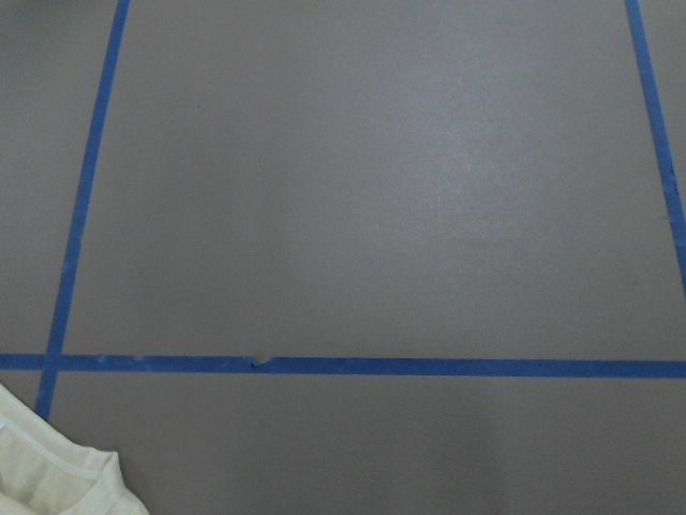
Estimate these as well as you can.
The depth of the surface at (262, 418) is 29.0 cm.
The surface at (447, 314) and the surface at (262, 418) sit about 12.7 cm from each other.
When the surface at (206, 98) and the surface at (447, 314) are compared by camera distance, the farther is the surface at (206, 98).
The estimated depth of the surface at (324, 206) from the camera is 33.3 cm.
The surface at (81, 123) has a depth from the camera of 36.3 cm.
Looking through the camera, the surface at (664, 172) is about 32.9 cm away.
